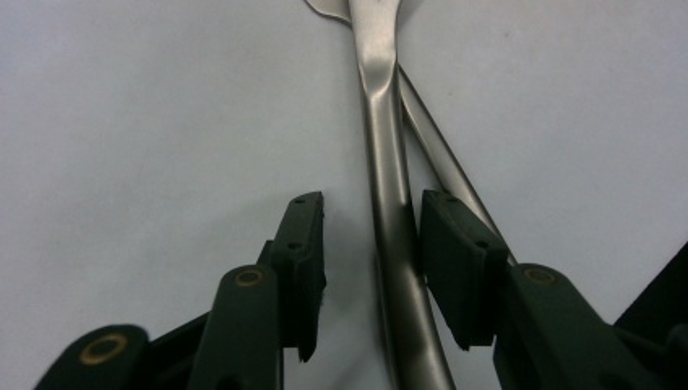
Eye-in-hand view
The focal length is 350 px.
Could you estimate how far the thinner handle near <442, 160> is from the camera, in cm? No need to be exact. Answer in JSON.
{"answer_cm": 11}
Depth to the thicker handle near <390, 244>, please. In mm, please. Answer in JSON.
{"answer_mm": 92}
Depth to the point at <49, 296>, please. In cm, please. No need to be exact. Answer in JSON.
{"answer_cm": 11}
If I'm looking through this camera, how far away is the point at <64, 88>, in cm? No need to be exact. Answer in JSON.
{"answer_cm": 11}
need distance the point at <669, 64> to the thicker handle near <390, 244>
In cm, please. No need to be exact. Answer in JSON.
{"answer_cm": 11}
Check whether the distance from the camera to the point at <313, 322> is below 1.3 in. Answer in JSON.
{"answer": false}
